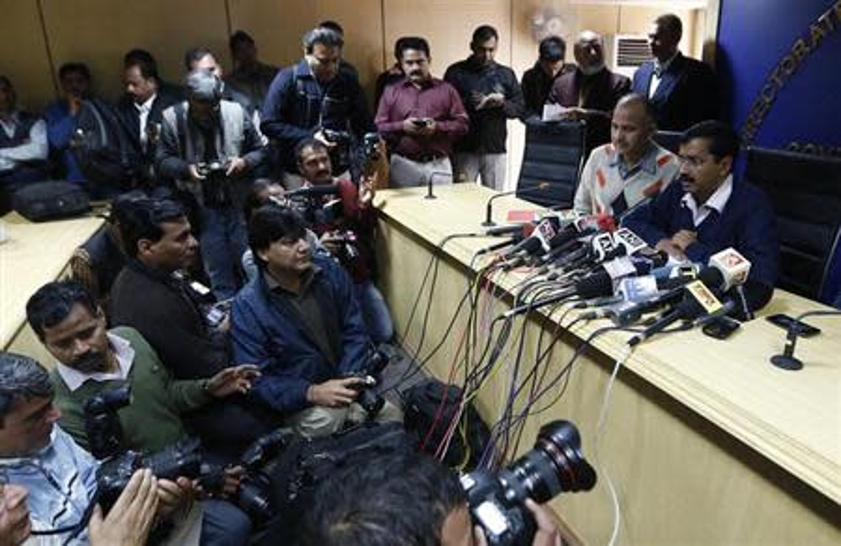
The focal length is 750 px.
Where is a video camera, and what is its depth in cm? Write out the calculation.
Position in the image: (176, 459)
Opposite edges: (88, 438), (270, 481)
Span in pixels = √((270 − 88)² + (481 − 438)²) = 187 px
Physical span ≈ 37.1 cm
Depth = focal length × physical span / span in pixels = 750 × 37.1 / 187 = 148.8 cm
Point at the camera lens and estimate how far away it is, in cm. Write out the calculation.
Position in the image: (550, 466)
Opposite edges: (507, 494), (580, 445)
Span in pixels = √((580 − 507)² + (494 − 445)²) = 88 px
Physical span ≈ 14.5 cm
Depth = focal length × physical span / span in pixels = 750 × 14.5 / 88 = 123.6 cm
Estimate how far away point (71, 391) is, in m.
1.627
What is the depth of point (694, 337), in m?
1.605
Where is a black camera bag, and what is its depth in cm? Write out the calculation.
Position in the image: (438, 421)
Opposite edges: (412, 387), (477, 462)
Span in pixels = √((477 − 412)² + (462 − 387)²) = 99 px
Physical span ≈ 30.0 cm
Depth = focal length × physical span / span in pixels = 750 × 30.0 / 99 = 227.3 cm
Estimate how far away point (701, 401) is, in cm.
143.3
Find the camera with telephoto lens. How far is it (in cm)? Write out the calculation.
Position in the image: (370, 382)
Opposite edges: (369, 417), (374, 350)
Span in pixels = √((374 − 369)² + (417 − 350)²) = 67 px
Physical span ≈ 19.5 cm
Depth = focal length × physical span / span in pixels = 750 × 19.5 / 67 = 218.3 cm
